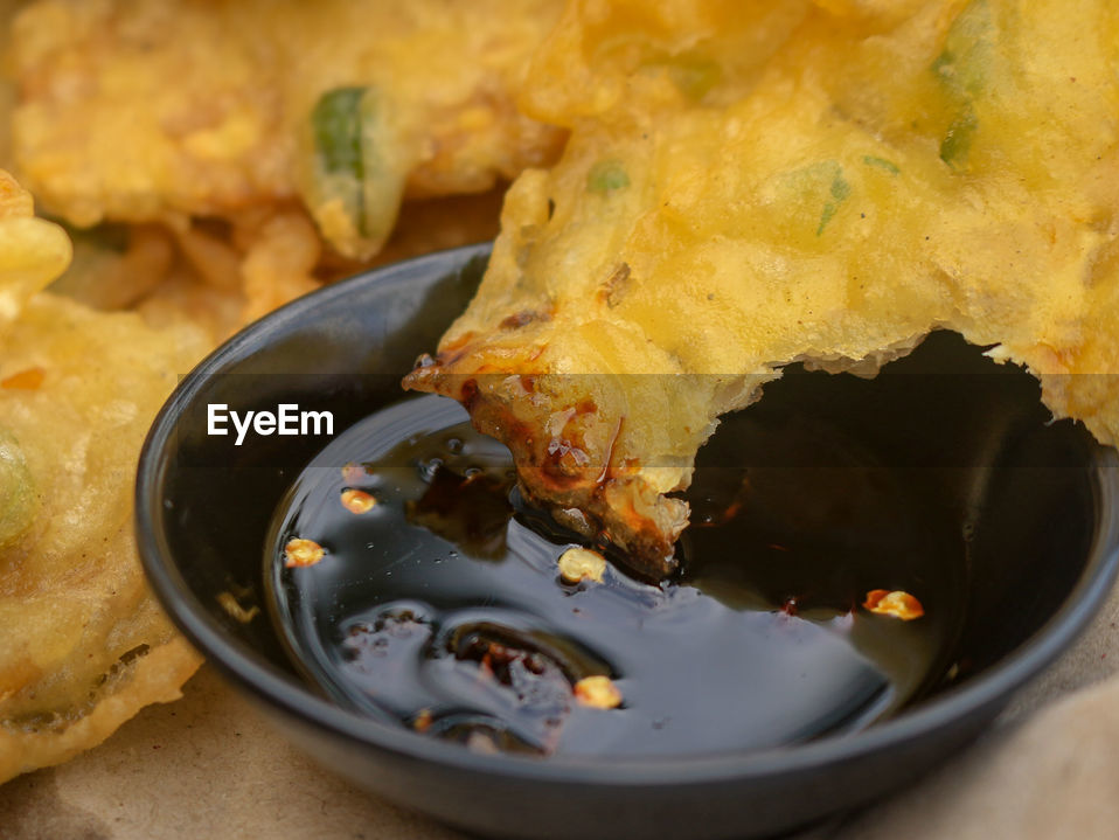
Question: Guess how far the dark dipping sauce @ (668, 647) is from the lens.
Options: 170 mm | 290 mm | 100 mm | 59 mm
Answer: 170 mm

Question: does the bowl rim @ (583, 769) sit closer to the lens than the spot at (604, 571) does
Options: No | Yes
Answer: Yes

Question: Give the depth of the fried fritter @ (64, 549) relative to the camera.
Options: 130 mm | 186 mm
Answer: 186 mm

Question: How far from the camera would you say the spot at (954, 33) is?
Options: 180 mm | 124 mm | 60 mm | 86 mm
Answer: 180 mm

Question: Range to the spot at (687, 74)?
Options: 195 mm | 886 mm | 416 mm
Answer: 195 mm

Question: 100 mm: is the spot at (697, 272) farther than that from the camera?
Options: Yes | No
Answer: Yes

